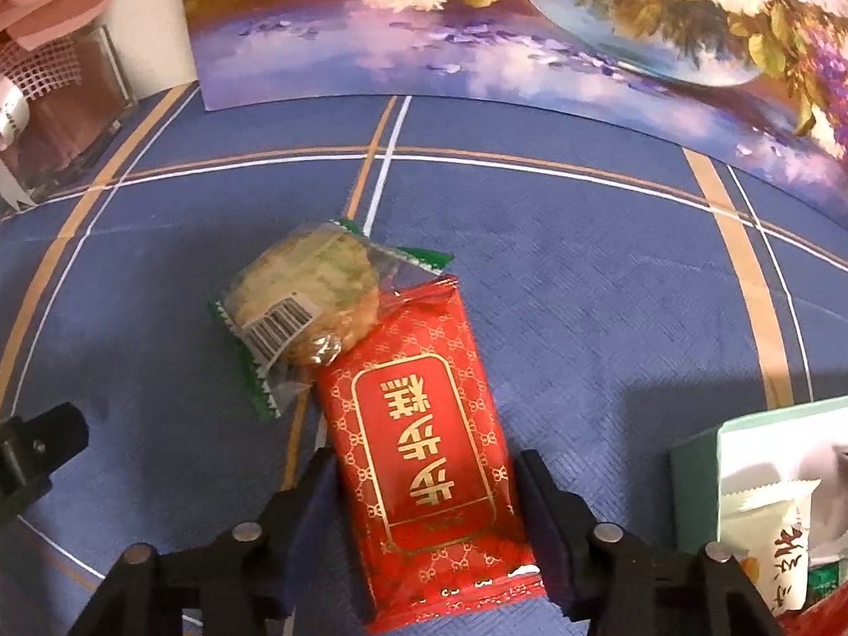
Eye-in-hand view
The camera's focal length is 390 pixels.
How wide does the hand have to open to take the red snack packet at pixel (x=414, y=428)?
5.0 cm
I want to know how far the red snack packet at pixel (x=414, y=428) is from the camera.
11.6 cm
